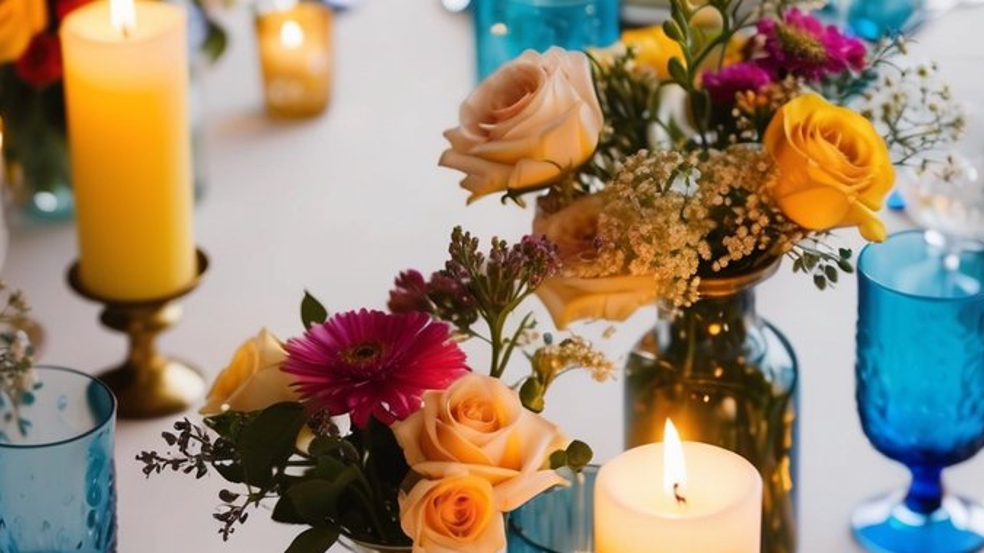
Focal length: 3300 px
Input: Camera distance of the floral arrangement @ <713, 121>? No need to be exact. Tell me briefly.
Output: Close to 5 ft.
